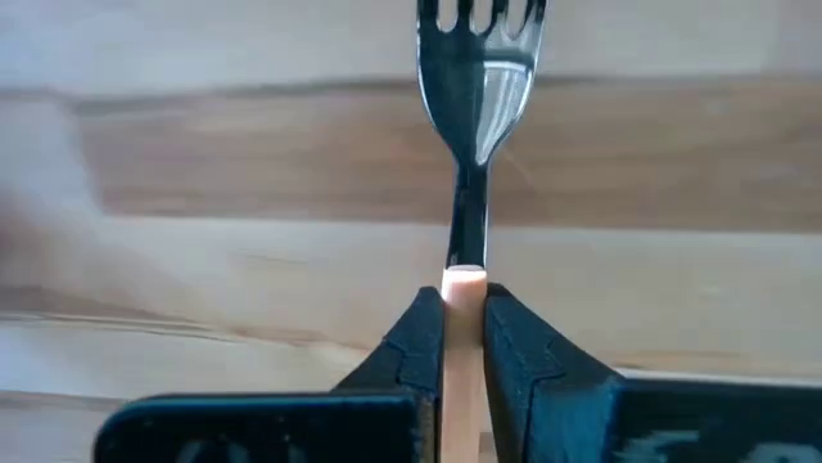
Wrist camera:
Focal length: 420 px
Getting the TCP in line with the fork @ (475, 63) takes 0.3 centimetres to the right and 5.8 centimetres up.
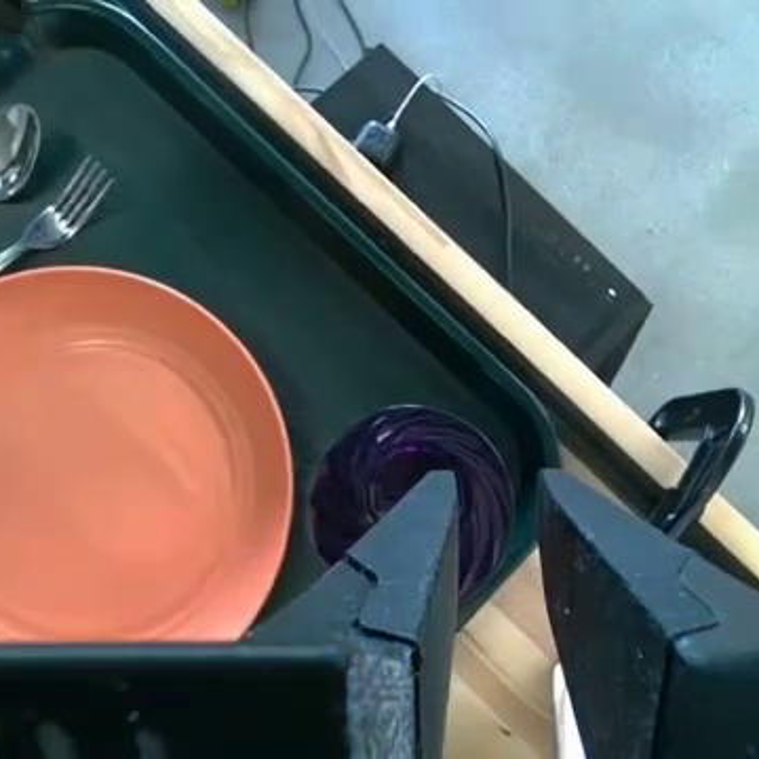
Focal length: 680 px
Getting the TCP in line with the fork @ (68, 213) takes 24.0 centimetres to the left and 0.5 centimetres up.
